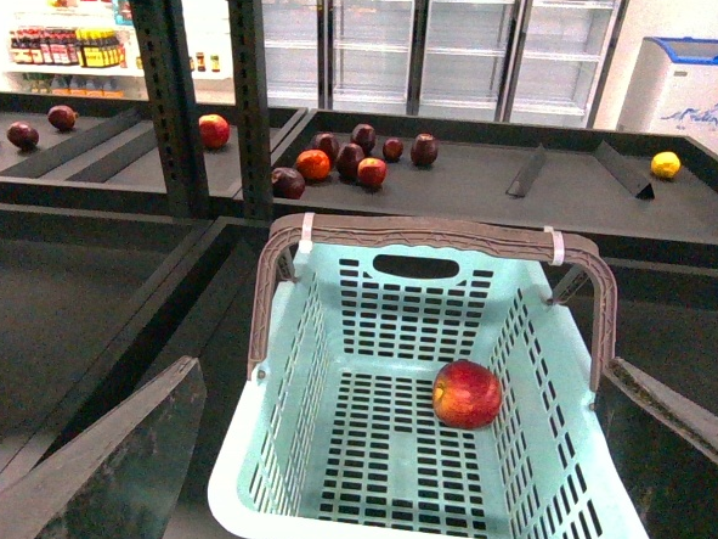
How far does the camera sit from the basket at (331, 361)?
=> 65.8 centimetres
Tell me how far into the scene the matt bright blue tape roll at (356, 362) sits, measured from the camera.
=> not visible
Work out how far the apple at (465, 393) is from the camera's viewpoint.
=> 55.1 centimetres
